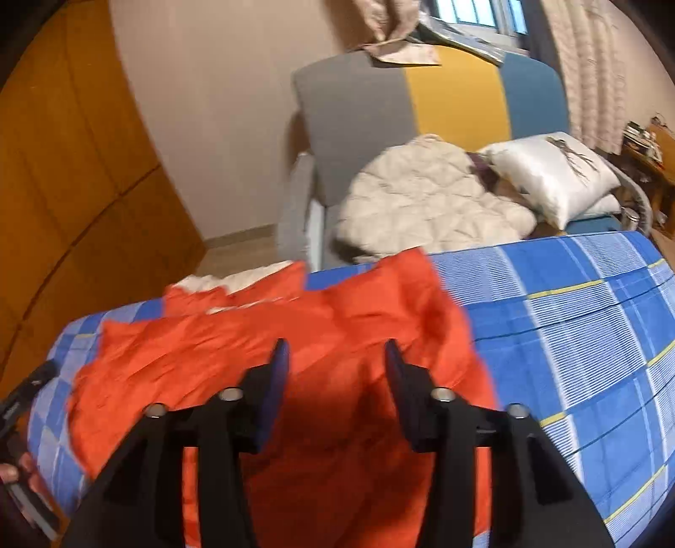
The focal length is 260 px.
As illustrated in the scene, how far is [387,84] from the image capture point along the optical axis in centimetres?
67.7

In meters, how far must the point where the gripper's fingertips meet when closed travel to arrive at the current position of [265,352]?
0.089

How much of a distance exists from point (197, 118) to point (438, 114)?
3.755 ft

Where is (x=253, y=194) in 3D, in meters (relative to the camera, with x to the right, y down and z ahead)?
(-0.474, -0.489, 1.351)

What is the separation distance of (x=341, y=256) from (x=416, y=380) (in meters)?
0.625

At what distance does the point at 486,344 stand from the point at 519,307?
7.4 cm

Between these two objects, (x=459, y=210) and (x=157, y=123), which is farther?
(x=157, y=123)

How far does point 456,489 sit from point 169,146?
1.657 metres

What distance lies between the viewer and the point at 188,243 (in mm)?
1409

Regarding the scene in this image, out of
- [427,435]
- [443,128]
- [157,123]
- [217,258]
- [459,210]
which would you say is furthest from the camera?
[217,258]

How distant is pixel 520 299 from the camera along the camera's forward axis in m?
0.271

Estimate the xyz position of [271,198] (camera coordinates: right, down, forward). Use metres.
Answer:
(-0.373, -0.463, 1.370)

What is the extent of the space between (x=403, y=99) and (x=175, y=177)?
4.322ft

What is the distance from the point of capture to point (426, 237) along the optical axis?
21.88 inches

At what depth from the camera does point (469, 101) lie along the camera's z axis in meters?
0.664

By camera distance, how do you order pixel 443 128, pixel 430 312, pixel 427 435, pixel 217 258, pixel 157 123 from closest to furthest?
pixel 427 435 < pixel 430 312 < pixel 443 128 < pixel 157 123 < pixel 217 258

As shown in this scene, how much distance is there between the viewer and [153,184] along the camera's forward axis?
110.0cm

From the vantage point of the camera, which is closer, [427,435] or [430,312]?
[427,435]

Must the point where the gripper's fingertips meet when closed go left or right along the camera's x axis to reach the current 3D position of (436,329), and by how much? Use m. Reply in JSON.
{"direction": "right", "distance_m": 0.069}

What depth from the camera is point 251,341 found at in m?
0.202

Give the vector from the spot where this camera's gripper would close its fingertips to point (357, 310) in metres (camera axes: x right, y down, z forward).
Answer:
(0.015, -0.013, 0.084)

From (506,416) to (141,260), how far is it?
142.4 centimetres

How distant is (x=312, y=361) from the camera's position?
18.0 centimetres

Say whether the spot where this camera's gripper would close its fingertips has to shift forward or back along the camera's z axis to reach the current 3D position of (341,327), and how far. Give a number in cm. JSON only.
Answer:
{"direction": "forward", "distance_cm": 7.7}

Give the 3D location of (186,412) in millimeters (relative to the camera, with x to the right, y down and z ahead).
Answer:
(-51, 44, 68)

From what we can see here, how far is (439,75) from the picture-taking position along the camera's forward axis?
63.1 cm
